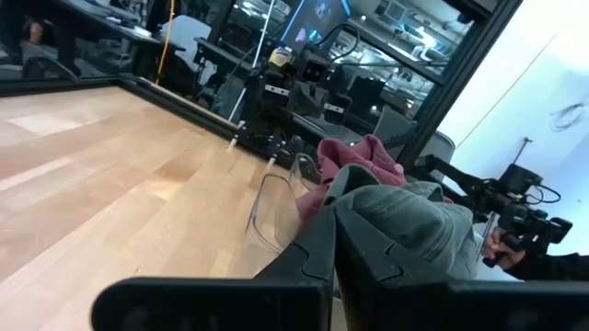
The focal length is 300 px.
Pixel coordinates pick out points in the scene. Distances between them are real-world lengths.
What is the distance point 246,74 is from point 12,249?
1.06 metres

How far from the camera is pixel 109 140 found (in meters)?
0.48

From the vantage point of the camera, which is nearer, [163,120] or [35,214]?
[35,214]

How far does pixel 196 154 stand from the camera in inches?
23.25

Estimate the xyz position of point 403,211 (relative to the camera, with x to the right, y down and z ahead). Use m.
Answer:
(0.099, 0.040, 0.276)

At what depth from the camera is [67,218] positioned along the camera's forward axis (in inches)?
11.91

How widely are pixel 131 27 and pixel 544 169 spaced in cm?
380.4

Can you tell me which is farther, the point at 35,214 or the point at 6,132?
the point at 6,132

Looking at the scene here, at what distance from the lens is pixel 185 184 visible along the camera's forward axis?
0.47 meters

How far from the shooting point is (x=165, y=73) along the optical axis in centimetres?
220.4

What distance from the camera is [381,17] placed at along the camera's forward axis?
3.30m

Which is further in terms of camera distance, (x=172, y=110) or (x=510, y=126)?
(x=510, y=126)

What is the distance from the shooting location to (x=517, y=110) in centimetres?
290.1

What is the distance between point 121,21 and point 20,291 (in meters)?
2.15

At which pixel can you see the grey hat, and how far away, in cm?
(413,221), 27.3 cm

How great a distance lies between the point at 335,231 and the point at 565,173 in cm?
373.0

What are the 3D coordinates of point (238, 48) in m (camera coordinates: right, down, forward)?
(-0.267, -0.551, 1.361)

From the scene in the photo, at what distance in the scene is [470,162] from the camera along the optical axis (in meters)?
3.10
